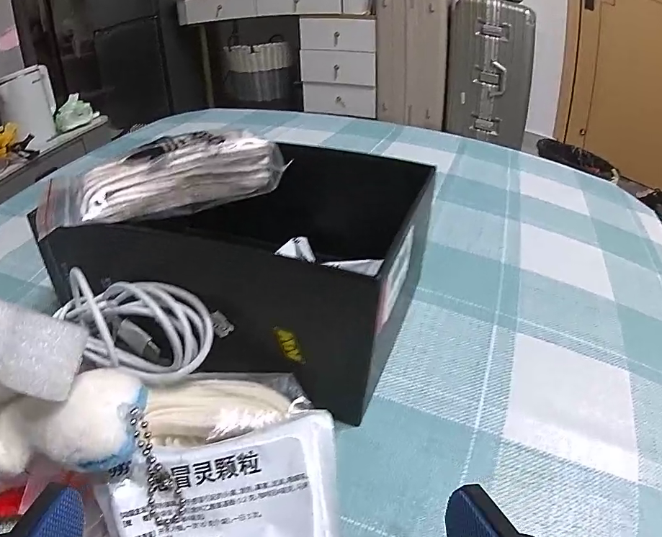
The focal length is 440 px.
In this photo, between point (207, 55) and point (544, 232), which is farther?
point (207, 55)

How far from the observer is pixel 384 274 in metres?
0.14

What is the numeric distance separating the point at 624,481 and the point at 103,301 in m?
0.25

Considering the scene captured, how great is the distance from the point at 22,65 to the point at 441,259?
345.1 cm

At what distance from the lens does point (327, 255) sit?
27.1 centimetres

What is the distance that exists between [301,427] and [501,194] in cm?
34.0

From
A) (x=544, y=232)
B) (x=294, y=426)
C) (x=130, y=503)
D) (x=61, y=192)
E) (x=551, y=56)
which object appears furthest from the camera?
(x=551, y=56)

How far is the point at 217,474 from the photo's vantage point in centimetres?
12.2

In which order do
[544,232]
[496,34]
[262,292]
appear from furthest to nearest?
[496,34] → [544,232] → [262,292]

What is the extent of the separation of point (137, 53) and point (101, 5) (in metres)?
0.41

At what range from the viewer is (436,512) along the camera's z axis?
5.66 inches

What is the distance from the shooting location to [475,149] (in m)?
0.52

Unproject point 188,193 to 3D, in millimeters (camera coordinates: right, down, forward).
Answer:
(-64, -36, 196)

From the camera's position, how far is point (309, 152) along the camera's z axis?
246 millimetres

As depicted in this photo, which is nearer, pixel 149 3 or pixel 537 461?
pixel 537 461

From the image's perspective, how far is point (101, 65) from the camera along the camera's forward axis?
2165mm

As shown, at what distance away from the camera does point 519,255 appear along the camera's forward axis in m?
0.30

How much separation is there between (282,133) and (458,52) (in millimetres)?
1466

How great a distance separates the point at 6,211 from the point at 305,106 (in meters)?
1.82

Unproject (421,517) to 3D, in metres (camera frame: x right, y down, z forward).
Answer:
(0.036, 0.089, 0.142)

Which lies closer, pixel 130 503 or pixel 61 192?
pixel 130 503

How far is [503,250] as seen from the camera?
0.31 meters

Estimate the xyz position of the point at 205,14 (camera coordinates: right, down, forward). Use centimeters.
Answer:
(-54.9, -130.4, 188.7)
